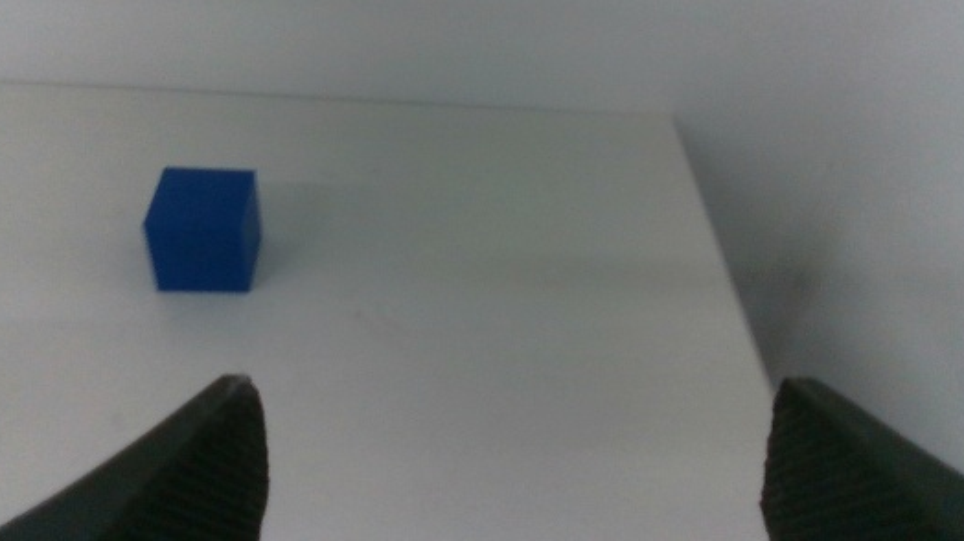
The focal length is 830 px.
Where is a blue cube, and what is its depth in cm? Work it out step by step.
Position in the image: (203, 229)
Edge pixels: (200, 292), (203, 167)
Size in pixels = sqrt((203 - 200)^2 + (292 - 167)^2) = 125 px
Actual size ≈ 7.2 cm
Depth = focal length * actual size / size in pixels = 830 * 7.2 / 125 = 47.8 cm
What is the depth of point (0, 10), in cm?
59.5
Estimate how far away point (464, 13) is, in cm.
61.0
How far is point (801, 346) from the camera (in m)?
0.713
